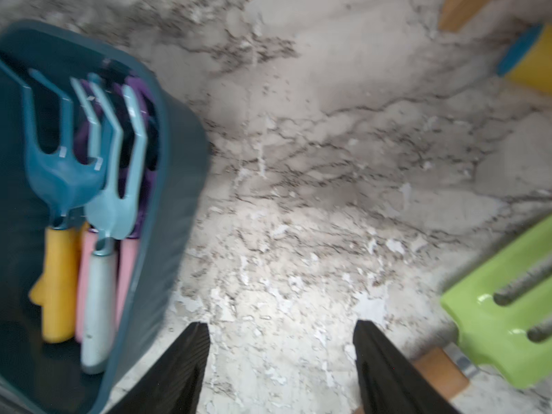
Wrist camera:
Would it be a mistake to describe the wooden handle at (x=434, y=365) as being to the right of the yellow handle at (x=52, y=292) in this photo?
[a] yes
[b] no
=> b
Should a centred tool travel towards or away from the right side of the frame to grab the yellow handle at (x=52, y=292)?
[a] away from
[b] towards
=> a
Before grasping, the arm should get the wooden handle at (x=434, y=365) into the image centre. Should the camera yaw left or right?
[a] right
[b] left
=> a
